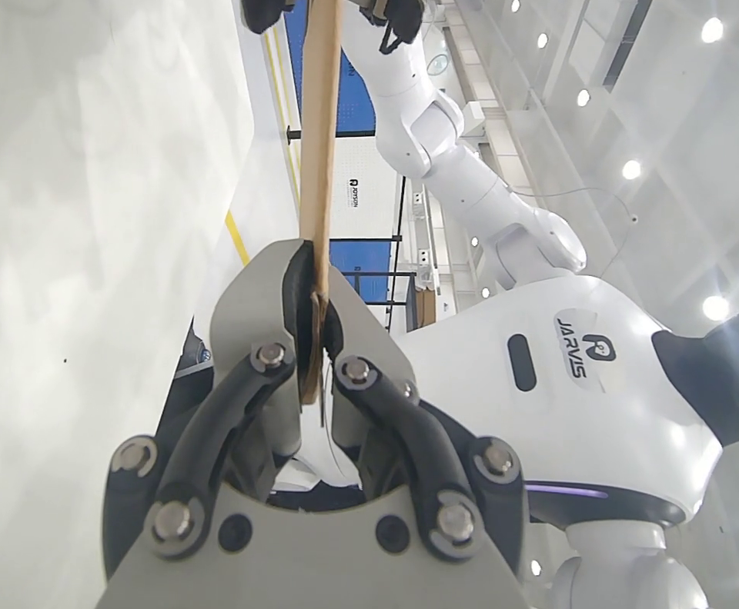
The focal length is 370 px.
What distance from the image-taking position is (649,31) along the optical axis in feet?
11.82

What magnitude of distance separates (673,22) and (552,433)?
190.69 inches

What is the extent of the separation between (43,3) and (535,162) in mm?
6308

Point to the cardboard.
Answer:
[318, 131]

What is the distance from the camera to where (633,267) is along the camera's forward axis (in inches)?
169.79

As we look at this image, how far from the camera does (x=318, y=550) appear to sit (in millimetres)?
59

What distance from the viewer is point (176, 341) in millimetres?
401

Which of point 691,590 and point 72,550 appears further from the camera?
point 691,590

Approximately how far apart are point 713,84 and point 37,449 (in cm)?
478.3

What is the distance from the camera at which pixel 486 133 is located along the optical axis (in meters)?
5.92

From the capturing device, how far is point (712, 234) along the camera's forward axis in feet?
11.31

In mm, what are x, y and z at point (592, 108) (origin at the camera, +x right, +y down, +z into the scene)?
(2692, -2353, 4500)

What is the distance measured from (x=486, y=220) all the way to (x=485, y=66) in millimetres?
6877

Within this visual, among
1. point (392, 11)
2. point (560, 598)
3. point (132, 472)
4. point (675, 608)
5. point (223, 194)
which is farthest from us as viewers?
point (223, 194)

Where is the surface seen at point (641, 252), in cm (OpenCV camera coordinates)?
(290.8, -55.9, 419.1)

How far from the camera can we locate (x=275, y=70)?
2.95 meters

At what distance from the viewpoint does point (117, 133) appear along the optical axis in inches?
10.71

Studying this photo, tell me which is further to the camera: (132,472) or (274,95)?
(274,95)
